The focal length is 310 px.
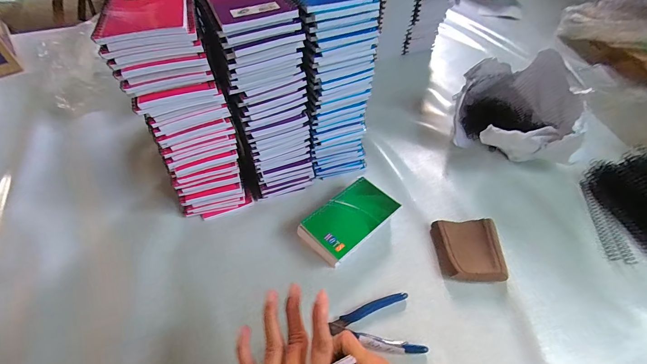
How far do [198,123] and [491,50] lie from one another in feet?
2.712

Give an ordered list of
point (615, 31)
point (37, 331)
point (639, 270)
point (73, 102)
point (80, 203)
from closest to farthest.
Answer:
point (37, 331)
point (639, 270)
point (80, 203)
point (73, 102)
point (615, 31)

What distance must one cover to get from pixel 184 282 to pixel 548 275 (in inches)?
19.51

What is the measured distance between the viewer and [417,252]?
1.451ft

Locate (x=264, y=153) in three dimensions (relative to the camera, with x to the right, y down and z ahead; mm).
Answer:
(-87, -43, 452)

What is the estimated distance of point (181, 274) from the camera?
42.0 cm

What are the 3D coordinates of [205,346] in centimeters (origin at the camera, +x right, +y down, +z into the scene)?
(-14.2, 19.8, 36.8)

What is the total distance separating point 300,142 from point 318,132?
0.032m

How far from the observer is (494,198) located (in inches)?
19.69

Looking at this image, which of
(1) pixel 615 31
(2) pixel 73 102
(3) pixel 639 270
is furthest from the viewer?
(1) pixel 615 31

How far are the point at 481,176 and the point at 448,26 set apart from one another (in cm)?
61.9

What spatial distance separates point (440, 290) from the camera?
40.9 centimetres

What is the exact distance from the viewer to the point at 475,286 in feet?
1.352

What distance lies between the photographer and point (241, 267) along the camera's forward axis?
435 mm

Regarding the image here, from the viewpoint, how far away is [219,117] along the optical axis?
37.9 cm

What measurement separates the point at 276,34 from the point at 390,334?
1.227 feet

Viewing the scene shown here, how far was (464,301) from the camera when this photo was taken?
0.401m

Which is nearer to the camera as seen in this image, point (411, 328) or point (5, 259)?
point (411, 328)

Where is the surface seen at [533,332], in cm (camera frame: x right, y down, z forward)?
(25.7, 18.4, 37.5)

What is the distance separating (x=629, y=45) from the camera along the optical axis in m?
0.711

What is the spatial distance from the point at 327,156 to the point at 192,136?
217mm

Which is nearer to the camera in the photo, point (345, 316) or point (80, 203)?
point (345, 316)

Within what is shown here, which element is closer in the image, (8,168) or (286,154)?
(286,154)
